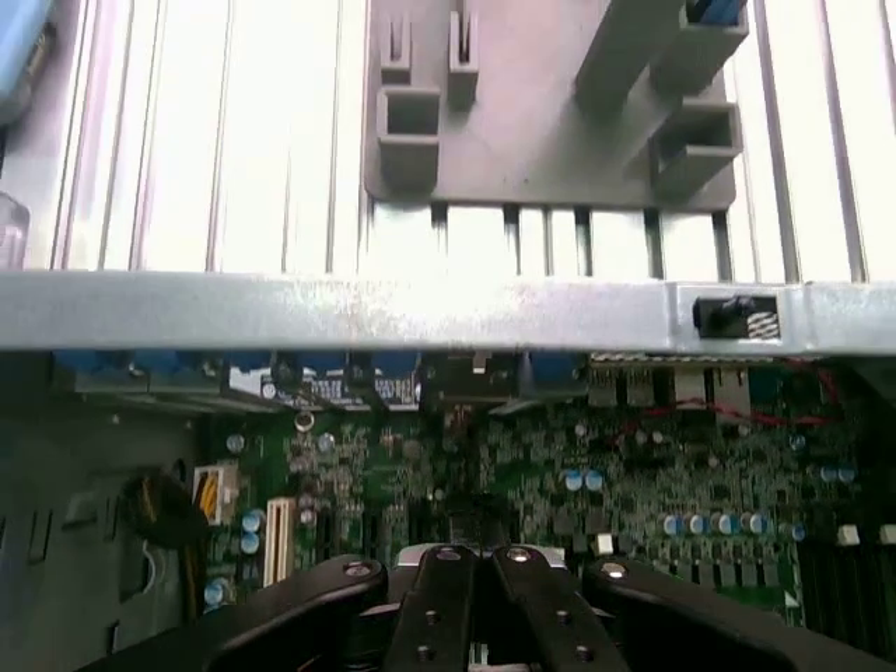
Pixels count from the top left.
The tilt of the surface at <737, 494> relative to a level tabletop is 1 deg.
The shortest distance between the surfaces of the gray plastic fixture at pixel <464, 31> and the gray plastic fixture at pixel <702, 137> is 9.8 cm.
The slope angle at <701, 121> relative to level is 63 deg.
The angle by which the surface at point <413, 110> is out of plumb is 24 deg.
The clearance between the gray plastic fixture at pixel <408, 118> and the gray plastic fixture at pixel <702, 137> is 11.5 cm.
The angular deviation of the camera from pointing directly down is 12 deg.
